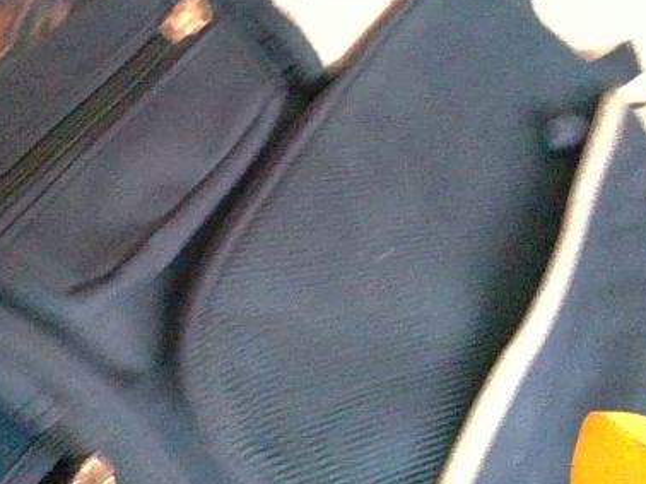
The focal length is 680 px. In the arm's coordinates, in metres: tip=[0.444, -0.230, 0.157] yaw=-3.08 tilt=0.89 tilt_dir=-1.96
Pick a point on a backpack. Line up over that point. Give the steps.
Backpack: pixel (369, 283)
Spot straight below the gripper: (73, 434)
Gap right in the picture ≈ 0.093 m
Gap up in the picture ≈ 0.046 m
Picture right, in the arm's axes = (cos(yaw), sin(yaw)) = (cos(-3.08), sin(-3.08)) = (-0.998, -0.062)
Picture up, in the arm's axes = (-sin(yaw), cos(yaw)) = (0.062, -0.998)
Move = gap right × picture right + gap up × picture up = 0.093 × (-0.998, -0.062) + 0.046 × (0.062, -0.998) = (-0.090, -0.052) m
Target = tip + move = (0.444, -0.230) + (-0.090, -0.052) = (0.354, -0.282) m
Distance to move = √((-0.090)² + (-0.052)²) = 0.104 m
Already lined up (within 0.02 m)? 0.104 ≥ 0.02, so no
